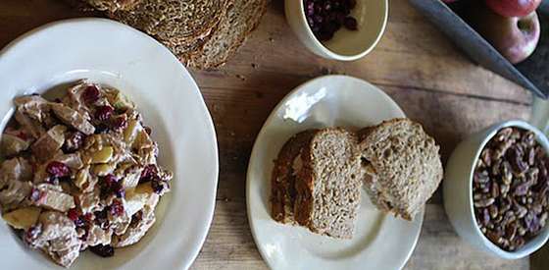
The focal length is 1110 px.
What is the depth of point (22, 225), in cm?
88.1
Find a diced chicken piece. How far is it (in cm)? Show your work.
Position in the image: (73, 118)
Opposite edges: (51, 104), (94, 132)
Apparent size = √((94 − 51)² + (132 − 104)²) = 51 px
True size ≈ 4.2 cm
Depth = focal length × true size ÷ apparent size = 1110 × 4.2 ÷ 51 = 91.4 cm
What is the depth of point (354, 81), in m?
1.111
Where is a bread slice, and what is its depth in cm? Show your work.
Position in the image: (328, 184)
Opposite edges: (325, 235), (330, 129)
Apparent size = √((330 − 325)² + (235 − 129)²) = 106 px
True size ≈ 10.0 cm
Depth = focal length × true size ÷ apparent size = 1110 × 10.0 ÷ 106 = 104.7 cm
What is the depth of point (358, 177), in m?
1.069
